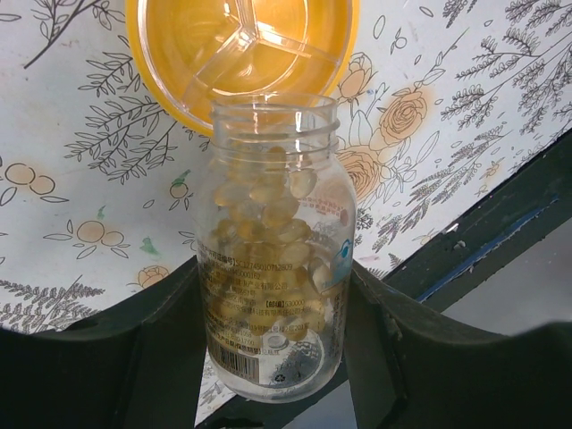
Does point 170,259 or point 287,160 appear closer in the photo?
point 287,160

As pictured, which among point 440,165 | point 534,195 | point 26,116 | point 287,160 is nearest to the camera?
point 287,160

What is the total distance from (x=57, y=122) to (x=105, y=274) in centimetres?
8.1

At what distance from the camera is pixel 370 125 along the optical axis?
170mm

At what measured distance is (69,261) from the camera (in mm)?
161

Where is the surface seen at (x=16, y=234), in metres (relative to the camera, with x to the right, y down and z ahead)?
(-0.109, 0.007, 0.143)

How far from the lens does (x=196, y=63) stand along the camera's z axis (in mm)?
119

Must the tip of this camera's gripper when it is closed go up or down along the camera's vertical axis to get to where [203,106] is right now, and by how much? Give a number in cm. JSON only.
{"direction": "up", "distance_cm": 5.7}

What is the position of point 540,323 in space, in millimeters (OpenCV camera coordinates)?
(405, 163, 537)

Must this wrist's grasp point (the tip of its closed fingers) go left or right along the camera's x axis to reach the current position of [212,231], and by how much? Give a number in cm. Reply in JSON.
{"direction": "left", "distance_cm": 1.8}

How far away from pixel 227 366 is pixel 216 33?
0.109 meters

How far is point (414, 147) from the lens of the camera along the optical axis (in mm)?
190

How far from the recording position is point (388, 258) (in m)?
0.255

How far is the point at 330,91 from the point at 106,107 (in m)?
0.081

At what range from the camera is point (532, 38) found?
0.169 meters

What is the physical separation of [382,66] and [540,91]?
0.368 ft

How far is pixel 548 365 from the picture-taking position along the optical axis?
0.119 ft

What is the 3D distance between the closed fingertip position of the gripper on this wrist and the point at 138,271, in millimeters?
78

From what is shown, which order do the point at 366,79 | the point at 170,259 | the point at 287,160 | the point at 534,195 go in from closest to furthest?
the point at 287,160, the point at 366,79, the point at 170,259, the point at 534,195

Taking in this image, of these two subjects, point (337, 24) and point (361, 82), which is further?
point (361, 82)

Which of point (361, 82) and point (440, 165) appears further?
point (440, 165)

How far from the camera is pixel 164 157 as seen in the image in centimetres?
14.4

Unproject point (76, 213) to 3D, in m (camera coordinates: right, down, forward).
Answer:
(-0.085, -0.002, 0.146)

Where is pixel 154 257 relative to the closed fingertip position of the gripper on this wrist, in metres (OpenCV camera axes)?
(-0.062, 0.002, 0.028)

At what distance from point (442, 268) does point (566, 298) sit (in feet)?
1.134

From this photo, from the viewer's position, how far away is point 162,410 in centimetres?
8.3

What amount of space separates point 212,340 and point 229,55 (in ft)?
0.318
